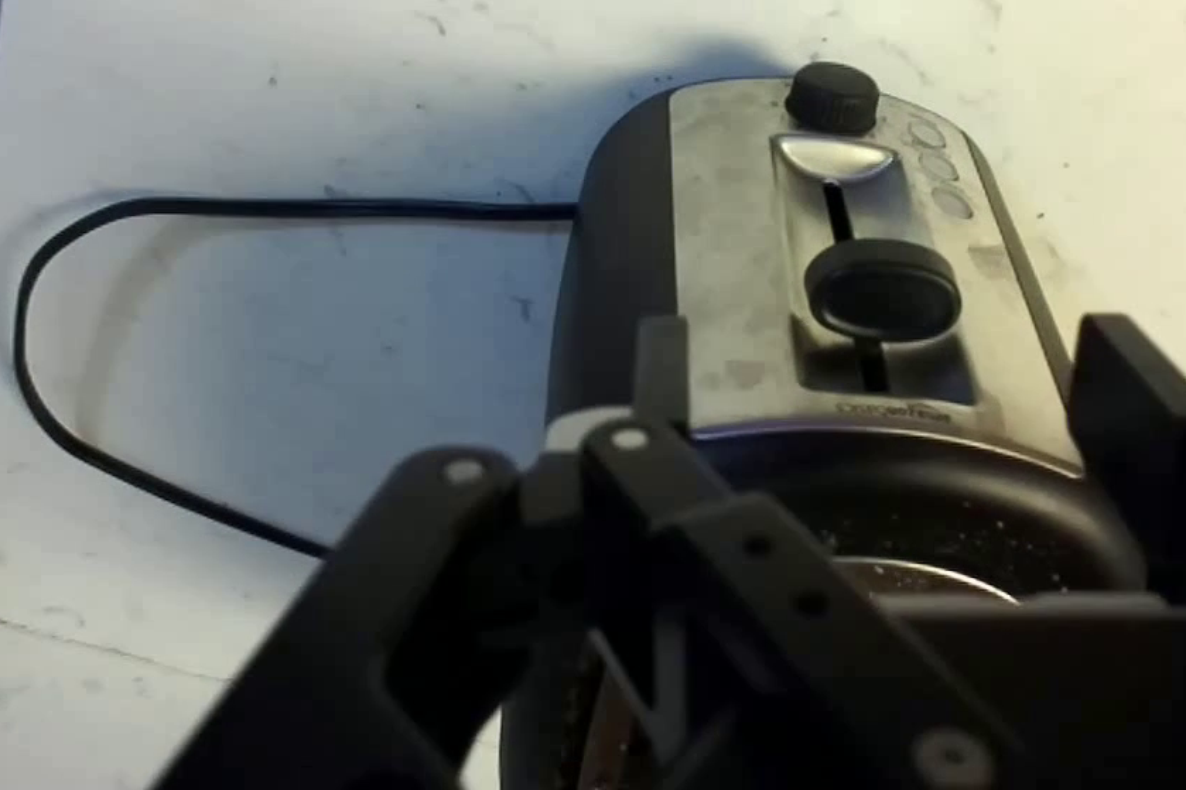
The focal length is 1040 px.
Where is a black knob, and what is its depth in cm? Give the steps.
Pixel: (831, 102)
Opposite edges: (789, 90), (877, 105)
Size in the image = sqrt((877 - 789)^2 + (105 - 90)^2) = 89 px
Real size ≈ 2.7 cm
Depth = focal length * real size / size in the image = 1040 * 2.7 / 89 = 31.6 cm
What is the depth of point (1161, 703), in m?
0.085
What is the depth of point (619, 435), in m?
0.124
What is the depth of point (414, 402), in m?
0.447
